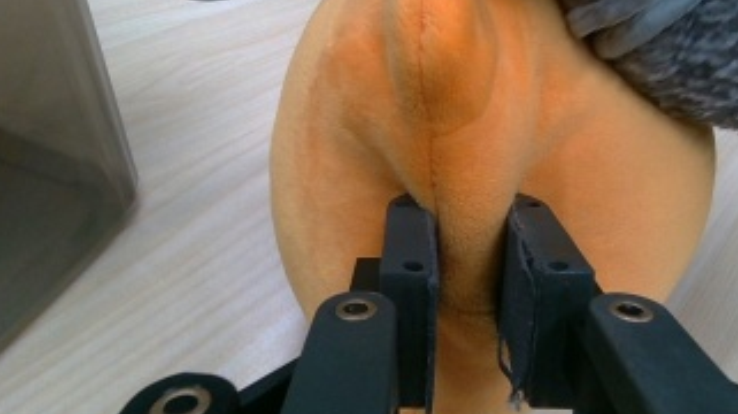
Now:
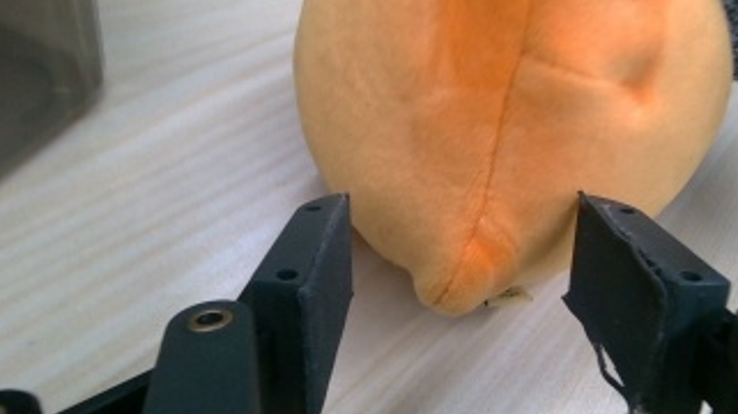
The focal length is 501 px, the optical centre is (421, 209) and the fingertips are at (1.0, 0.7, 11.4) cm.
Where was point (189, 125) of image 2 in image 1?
[214, 225]
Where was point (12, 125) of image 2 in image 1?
[62, 247]
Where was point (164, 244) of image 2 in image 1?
[193, 346]
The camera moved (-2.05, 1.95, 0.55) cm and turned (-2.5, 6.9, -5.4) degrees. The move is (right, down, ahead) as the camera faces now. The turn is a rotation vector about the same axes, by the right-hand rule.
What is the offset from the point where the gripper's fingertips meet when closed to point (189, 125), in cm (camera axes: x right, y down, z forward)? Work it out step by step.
Match in image 1: (214, 225)
Lens distortion: small
Without the rotation = (214, 225) rotated by (2.5, -6.9, 5.4) degrees = (140, 180)
Disparity in y = 180 - 125 = 55 px
Pixels from centre = 180 - 209 = -29 px
Depth = (focal length · move down - pixels from centre · move ahead) / disparity = (501 · 1.95 - (-29) · 0.55) / 55 = (976.95 - (-15.95)) / 55 = 992.9 / 55 = 18.1 cm
Right of the camera = (x - centre x) · depth / focal length = (189 - 421) · 18.1 / 501 = -8.4 cm
Down from the camera = (y - centre y) · depth / focal length = (125 - 209) · 18.1 / 501 = -3.0 cm
Offset = (right, down, depth) - fingertips = (-8.4, -3.0, 18.1) - (1.0, 0.7, 11.4) = (-9.4, -3.7, 6.7) cm
Between the fingers? no
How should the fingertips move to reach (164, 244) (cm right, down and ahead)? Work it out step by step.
Match in image 1: (193, 346)
Lens distortion: small
Without the rotation = (193, 346) rotated by (2.5, -6.9, 5.4) degrees = (107, 305)
Disparity in y = 305 - 244 = 61 px
Pixels from centre = 305 - 209 = 96 px
Depth = (focal length · move down - pixels from centre · move ahead) / disparity = (501 · 1.95 - 96 · 0.55) / 61 = (976.95 - 52.8) / 61 = 924.15 / 61 = 15.2 cm
Right of the camera = (x - centre x) · depth / focal length = (164 - 421) · 15.2 / 501 = -7.8 cm
Down from the camera = (y - centre y) · depth / focal length = (244 - 209) · 15.2 / 501 = 1.1 cm
Offset = (right, down, depth) - fingertips = (-7.8, 1.1, 15.2) - (1.0, 0.7, 11.4) = (-8.8, 0.4, 3.8) cm
Between the fingers? no
